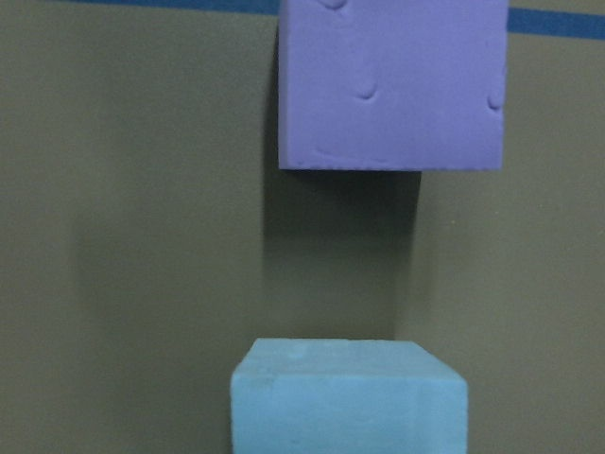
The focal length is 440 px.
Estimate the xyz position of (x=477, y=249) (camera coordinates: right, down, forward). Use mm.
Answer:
(76, 10, 189)

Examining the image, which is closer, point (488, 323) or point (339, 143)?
point (339, 143)

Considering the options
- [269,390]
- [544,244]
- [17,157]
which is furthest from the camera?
[544,244]

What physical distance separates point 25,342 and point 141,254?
0.058 meters

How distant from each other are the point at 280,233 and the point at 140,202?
0.057 m

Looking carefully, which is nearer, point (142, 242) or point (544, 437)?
point (142, 242)

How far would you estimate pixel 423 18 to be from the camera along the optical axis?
0.383ft

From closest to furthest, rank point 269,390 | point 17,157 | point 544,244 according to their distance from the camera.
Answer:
1. point 269,390
2. point 17,157
3. point 544,244

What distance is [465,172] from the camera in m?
0.185

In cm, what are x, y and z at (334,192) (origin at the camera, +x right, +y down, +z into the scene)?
(1.3, -1.4, 18.0)

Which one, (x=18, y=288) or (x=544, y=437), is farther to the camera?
(x=544, y=437)

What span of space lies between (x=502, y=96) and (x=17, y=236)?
177mm

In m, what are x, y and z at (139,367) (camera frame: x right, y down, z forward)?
(-0.067, 0.058, 0.179)

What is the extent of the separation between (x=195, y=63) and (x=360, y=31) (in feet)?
0.258

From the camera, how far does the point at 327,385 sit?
11.3 centimetres

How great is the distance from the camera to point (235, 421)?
0.111 metres

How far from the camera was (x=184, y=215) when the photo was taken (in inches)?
6.87

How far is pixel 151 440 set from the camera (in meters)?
0.183

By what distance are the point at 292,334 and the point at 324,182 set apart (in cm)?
6.6

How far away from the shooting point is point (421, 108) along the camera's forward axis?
0.119 metres

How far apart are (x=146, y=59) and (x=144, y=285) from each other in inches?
3.48

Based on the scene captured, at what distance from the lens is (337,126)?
117mm

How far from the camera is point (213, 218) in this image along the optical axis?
17.6 centimetres
